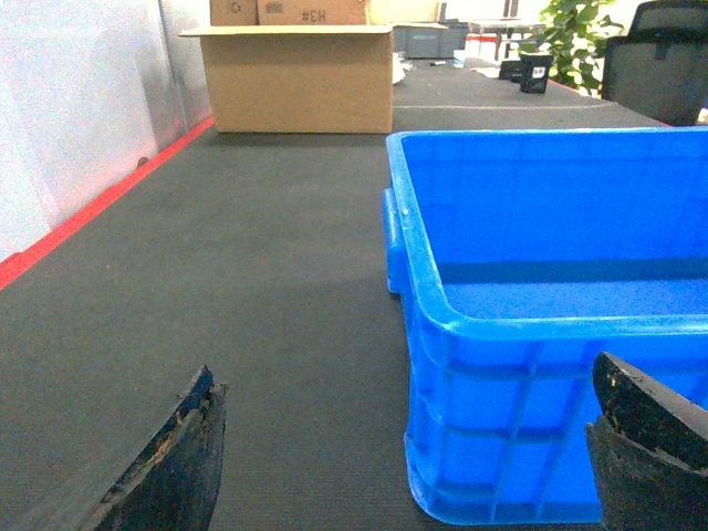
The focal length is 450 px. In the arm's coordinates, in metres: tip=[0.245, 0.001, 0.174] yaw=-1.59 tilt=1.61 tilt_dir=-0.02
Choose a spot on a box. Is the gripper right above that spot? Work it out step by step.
Box: at (552, 326)
Where the gripper would land: below the picture
Offset right in the picture ≈ 0.076 m
Offset up in the picture ≈ 0.086 m
Picture right, in the arm's axes = (cos(yaw), sin(yaw)) = (cos(-1.59), sin(-1.59)) = (-0.019, -1.000)
Picture up, in the arm's axes = (-sin(yaw), cos(yaw)) = (1.000, -0.019)
Move = offset right × picture right + offset up × picture up = 0.076 × (-0.019, -1.000) + 0.086 × (1.000, -0.019) = (0.085, -0.078) m
Target = tip + move = (0.245, 0.001) + (0.085, -0.078) = (0.330, -0.077) m
Distance to move = √(0.085² + (-0.078)²) = 0.115 m
Lined up (within 0.02 m)? 0.115 ≥ 0.02, so no
